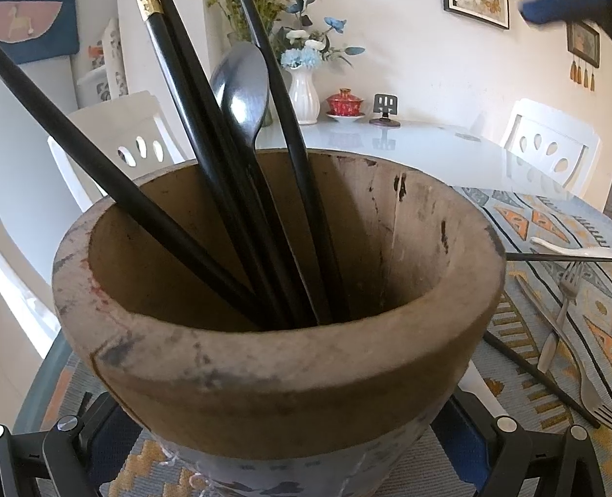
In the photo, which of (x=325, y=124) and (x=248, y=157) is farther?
(x=325, y=124)

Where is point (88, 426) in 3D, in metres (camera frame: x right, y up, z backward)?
(-0.058, -0.047, -0.055)

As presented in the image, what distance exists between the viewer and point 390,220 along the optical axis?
0.309ft

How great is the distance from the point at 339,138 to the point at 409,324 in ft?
2.247

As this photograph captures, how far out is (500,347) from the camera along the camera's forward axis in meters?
0.160

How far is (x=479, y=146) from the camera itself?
670mm

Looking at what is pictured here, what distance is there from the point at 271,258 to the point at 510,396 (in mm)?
160

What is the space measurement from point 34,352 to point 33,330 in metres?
0.026

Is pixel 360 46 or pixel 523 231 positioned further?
pixel 360 46

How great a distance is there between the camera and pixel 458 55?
29.42 inches

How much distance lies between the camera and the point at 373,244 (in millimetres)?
102

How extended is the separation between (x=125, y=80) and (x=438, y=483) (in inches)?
37.41

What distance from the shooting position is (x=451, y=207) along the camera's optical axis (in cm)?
6.9

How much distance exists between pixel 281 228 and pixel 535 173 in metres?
0.742

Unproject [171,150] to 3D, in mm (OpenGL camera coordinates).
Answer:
(-313, 238, -637)

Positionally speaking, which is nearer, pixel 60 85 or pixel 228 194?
pixel 228 194

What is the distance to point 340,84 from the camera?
0.817 metres

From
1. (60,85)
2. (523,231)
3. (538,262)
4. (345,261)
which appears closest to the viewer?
(345,261)

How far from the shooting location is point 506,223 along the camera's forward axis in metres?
0.298

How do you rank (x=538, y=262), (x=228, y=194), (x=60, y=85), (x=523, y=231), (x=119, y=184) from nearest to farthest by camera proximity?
1. (x=119, y=184)
2. (x=228, y=194)
3. (x=538, y=262)
4. (x=523, y=231)
5. (x=60, y=85)

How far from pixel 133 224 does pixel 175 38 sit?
0.226 feet

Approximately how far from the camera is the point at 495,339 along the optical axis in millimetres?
165

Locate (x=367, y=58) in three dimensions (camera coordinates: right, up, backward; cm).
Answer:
(19.3, 58.0, -77.4)
